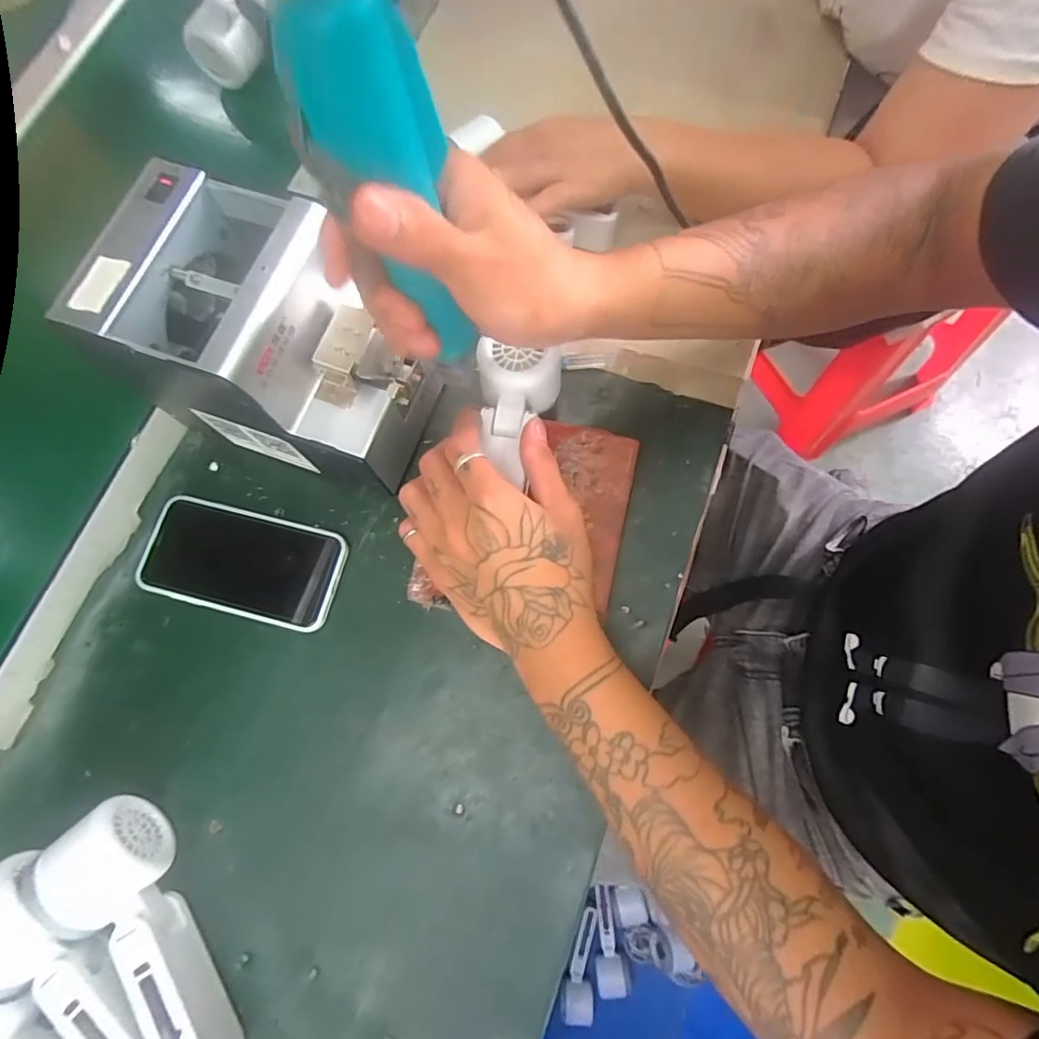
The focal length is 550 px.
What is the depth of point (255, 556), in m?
0.404
